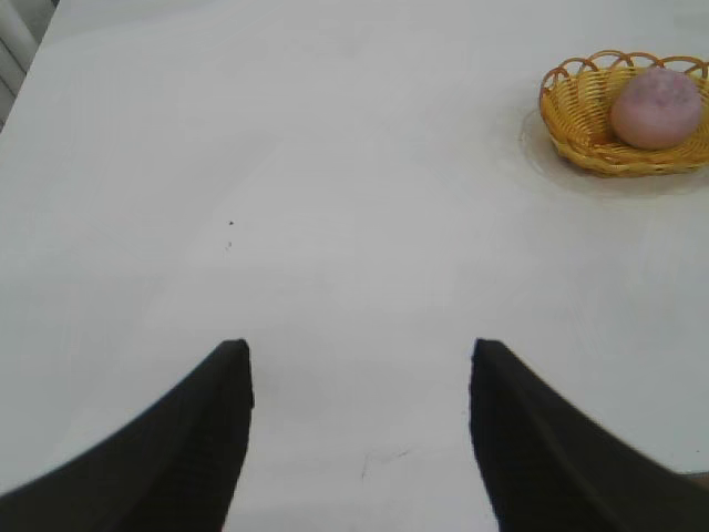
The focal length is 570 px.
What depth would a depth sensor at the camera report for the basket? No need to be exact. Say it as you would aloud. Forty-two centimetres.
